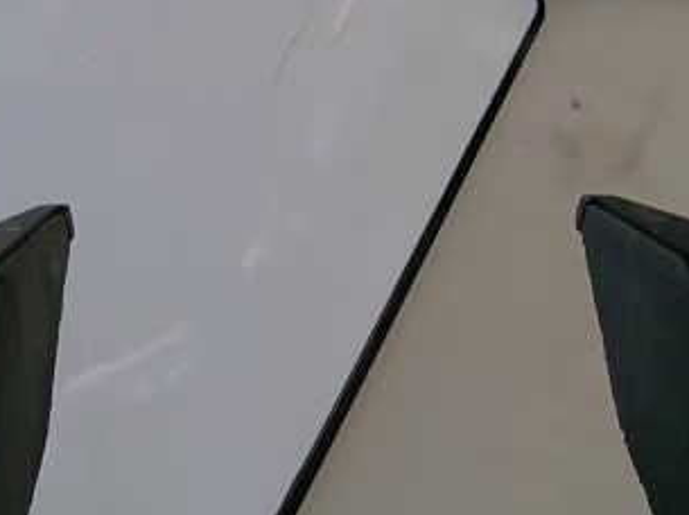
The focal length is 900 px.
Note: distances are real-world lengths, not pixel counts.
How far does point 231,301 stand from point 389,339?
52 millimetres

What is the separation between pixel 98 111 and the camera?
202 mm

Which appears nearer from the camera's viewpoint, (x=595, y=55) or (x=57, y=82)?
(x=57, y=82)

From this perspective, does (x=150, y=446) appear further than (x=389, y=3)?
No

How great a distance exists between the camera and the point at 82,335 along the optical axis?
188mm

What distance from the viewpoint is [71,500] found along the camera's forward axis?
0.588 ft

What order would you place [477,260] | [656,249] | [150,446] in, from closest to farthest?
1. [656,249]
2. [150,446]
3. [477,260]

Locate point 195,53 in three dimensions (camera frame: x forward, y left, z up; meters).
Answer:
(0.227, 0.039, 0.053)

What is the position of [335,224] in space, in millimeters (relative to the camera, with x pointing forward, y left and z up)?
(246, 3, 9)

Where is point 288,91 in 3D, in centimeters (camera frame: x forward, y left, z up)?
(24.6, 1.6, 4.6)

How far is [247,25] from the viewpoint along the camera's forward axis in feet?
0.791

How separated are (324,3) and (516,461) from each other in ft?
0.459

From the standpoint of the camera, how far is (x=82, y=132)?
0.198 meters

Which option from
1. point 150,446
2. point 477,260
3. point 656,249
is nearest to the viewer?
point 656,249

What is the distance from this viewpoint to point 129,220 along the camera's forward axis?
0.203 metres

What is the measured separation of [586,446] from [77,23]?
0.541 feet

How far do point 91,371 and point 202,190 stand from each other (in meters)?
0.054

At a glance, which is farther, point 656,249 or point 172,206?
point 172,206

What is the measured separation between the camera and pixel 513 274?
0.270m

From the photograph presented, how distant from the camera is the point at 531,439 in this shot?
0.236 metres

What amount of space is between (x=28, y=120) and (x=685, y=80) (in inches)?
9.93

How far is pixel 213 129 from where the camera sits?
22.5 centimetres

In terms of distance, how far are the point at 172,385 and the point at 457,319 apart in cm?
9.0
